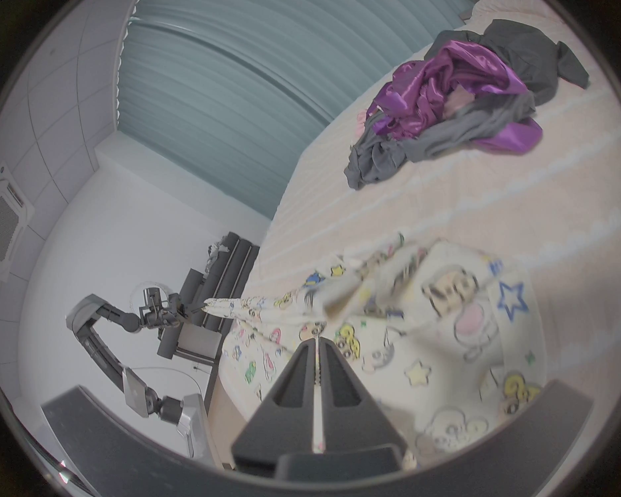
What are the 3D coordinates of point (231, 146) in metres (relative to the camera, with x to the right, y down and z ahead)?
(-0.857, -1.102, 1.589)

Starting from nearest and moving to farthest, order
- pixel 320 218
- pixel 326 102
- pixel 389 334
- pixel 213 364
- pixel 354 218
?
pixel 389 334
pixel 354 218
pixel 320 218
pixel 326 102
pixel 213 364

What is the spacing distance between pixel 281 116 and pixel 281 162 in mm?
495

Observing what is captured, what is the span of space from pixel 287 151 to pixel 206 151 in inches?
38.84

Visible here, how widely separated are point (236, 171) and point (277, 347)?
2.113 meters

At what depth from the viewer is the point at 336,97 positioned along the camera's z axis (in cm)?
105.7

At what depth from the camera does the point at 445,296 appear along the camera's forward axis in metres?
0.106

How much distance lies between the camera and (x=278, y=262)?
18.89 inches

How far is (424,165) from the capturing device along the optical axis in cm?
20.7

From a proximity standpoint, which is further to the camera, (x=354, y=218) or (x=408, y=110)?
(x=354, y=218)

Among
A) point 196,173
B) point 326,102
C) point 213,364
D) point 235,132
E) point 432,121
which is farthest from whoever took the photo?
point 196,173

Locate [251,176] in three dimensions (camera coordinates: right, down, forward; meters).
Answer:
(-0.707, -0.865, 1.903)

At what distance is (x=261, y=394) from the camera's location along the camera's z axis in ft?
0.723

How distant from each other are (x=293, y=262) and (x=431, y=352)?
1.069 ft

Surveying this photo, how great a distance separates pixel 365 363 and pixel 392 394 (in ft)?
0.139

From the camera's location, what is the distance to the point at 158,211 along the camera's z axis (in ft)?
5.726

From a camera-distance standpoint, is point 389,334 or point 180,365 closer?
point 389,334

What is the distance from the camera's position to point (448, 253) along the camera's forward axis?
11.6 centimetres

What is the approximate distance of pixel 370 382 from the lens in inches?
5.21

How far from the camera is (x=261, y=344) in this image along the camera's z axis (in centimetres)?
28.6

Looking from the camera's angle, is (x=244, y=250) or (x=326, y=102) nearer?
(x=326, y=102)

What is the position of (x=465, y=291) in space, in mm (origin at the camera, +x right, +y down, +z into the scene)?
(112, 30, 95)

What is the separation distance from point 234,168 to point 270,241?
5.403ft
